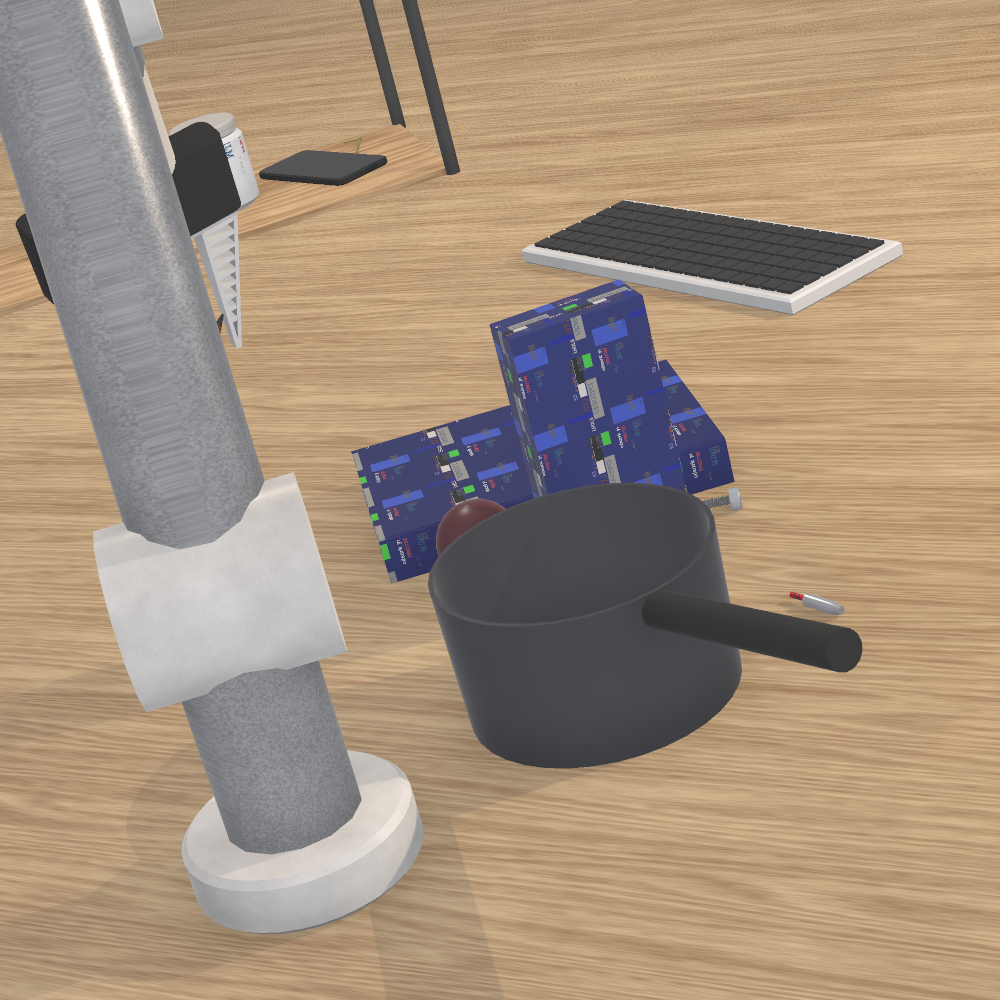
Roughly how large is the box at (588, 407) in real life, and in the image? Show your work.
Actual span ≈ 12.0 cm
Edges: (563, 298), (606, 483)
Apparent span = √((606 − 563)² + (483 − 298)²) = 190 px
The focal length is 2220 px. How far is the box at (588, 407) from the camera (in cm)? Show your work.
Distance = focal length × actual span / apparent span = 2220 × 12.0 / 190 = 140.2 cm
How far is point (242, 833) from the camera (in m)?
1.182
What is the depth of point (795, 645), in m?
1.087
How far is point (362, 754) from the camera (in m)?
1.252
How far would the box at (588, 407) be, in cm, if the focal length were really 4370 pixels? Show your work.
Distance = focal length × actual span / apparent span = 4370 × 12.0 / 190 = 276.0 cm
